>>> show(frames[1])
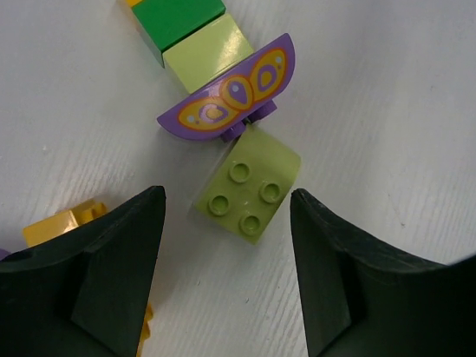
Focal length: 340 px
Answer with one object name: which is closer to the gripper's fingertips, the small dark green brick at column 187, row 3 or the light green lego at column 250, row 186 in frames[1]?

the light green lego

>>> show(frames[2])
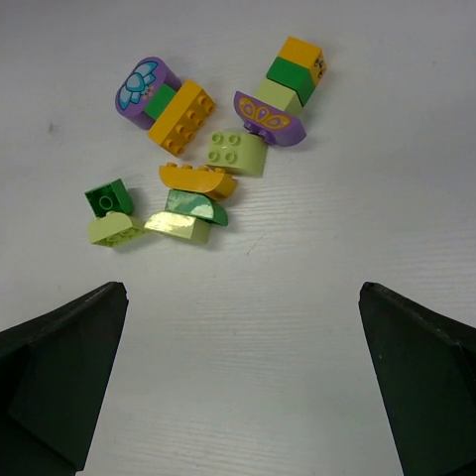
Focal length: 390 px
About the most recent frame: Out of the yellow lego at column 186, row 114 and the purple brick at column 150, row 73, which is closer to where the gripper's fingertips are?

the yellow lego

